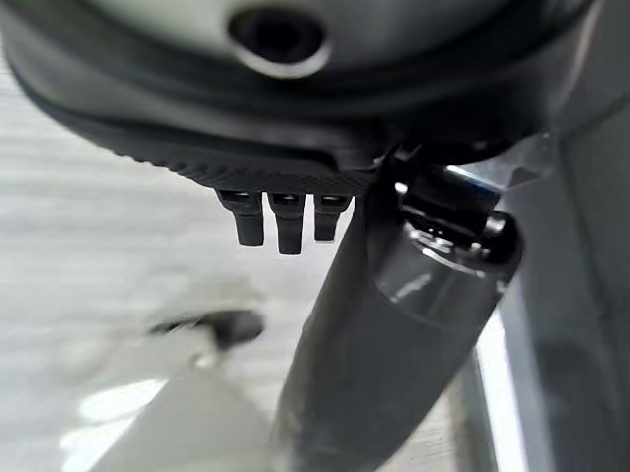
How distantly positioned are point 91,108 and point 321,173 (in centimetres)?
4.7

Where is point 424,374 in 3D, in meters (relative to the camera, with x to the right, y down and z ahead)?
(0.030, 0.038, 0.080)

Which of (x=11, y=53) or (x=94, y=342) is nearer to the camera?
(x=11, y=53)

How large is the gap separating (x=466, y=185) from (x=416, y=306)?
0.03m

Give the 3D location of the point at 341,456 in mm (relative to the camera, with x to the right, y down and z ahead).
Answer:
(9, 75, 100)

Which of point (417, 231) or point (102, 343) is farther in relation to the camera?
point (102, 343)

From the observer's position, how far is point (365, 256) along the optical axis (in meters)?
0.08

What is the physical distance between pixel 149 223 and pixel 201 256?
12.1 centimetres

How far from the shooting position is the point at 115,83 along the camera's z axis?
5.3 centimetres

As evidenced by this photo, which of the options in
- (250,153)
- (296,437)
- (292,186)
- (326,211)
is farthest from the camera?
(326,211)

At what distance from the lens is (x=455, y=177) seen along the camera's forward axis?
0.232ft

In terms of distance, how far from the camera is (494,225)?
7.1 cm

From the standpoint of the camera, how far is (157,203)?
640 mm

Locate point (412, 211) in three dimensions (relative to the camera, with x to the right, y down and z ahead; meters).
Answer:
(0.024, -0.006, 0.073)

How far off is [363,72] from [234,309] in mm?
613

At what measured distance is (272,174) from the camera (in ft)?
0.26

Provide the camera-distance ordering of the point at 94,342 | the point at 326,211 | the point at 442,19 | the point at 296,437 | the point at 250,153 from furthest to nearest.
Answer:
the point at 94,342
the point at 326,211
the point at 296,437
the point at 250,153
the point at 442,19

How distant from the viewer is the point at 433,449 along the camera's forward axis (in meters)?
0.65

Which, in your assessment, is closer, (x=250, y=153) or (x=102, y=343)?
(x=250, y=153)

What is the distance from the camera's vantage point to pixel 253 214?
0.15 meters

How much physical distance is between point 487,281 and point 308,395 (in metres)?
0.07

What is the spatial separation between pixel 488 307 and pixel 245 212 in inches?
4.29

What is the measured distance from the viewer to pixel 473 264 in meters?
0.07
